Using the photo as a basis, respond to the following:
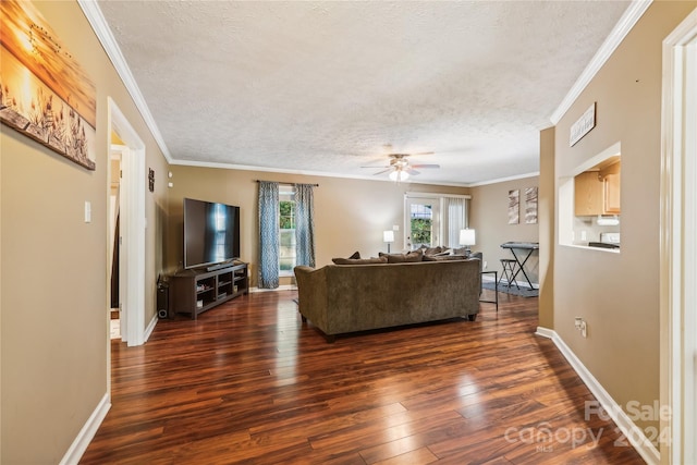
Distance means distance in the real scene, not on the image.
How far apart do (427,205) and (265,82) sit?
6.12m

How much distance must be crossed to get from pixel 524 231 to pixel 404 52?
6081mm

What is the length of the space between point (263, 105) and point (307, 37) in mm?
1258

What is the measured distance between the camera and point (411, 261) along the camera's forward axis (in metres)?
3.92

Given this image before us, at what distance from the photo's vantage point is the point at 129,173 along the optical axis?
10.4 feet

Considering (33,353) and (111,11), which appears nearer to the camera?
(33,353)

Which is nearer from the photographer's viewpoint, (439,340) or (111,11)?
(111,11)

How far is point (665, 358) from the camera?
143 cm

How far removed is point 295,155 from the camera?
5.17 metres

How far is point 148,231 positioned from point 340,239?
3928mm

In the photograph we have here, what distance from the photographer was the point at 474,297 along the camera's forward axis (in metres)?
4.13

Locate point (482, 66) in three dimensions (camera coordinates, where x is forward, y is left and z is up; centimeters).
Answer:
(239, -103, 127)

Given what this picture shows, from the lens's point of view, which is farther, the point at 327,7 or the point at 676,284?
the point at 327,7

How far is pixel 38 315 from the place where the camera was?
50.0 inches

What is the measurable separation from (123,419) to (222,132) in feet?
10.6

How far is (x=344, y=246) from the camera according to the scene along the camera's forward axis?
22.8 ft

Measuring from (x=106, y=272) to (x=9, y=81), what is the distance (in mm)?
1392

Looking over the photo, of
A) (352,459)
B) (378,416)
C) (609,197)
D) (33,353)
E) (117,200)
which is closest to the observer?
(33,353)

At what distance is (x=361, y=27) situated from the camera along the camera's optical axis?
6.31 ft

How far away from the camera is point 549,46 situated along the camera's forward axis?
211cm

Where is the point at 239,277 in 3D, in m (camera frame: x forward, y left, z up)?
(5.70, 2.01, -0.82)

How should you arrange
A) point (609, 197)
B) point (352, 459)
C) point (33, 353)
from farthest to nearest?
point (609, 197)
point (352, 459)
point (33, 353)

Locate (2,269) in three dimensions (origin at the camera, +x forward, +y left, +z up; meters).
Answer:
(1.05, 1.17, -0.12)
